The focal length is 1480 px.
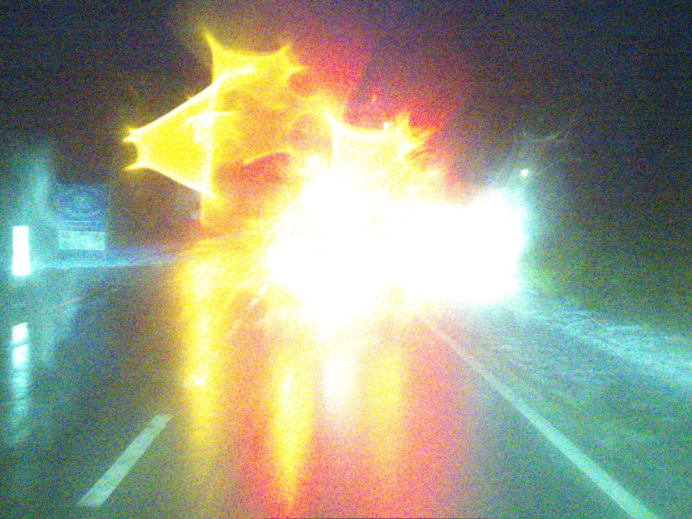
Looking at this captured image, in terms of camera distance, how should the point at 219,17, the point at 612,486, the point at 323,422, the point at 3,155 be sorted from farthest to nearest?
the point at 219,17 → the point at 3,155 → the point at 323,422 → the point at 612,486

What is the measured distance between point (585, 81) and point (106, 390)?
14.9 meters

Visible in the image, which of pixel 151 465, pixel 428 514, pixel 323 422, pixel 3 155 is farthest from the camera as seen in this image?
pixel 3 155

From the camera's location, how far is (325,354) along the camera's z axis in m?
19.9

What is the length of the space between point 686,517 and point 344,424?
11992 mm

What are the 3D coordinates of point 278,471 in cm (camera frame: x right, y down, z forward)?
(-43, 133, 939)

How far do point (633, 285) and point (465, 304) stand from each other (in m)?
7.02

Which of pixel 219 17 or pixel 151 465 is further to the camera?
pixel 219 17

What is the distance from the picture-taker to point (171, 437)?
10795 mm

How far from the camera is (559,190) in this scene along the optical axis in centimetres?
3158

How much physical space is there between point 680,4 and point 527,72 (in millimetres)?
17886

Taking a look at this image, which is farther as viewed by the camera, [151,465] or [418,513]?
[151,465]

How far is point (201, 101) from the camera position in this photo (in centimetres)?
6901

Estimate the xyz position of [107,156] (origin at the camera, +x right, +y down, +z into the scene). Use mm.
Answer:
(-5039, -2150, 31351)

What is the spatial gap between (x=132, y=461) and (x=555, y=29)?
32554 mm

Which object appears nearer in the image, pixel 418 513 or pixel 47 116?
pixel 418 513

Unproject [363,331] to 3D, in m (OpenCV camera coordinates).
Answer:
(0.23, 0.96, 19.92)

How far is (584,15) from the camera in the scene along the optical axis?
40352 millimetres

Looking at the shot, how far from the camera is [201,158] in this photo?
7396 centimetres

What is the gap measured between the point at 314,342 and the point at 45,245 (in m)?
12.8

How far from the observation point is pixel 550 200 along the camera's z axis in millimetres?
31520

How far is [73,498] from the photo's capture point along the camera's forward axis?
8.30m

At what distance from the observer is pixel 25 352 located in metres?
31.1
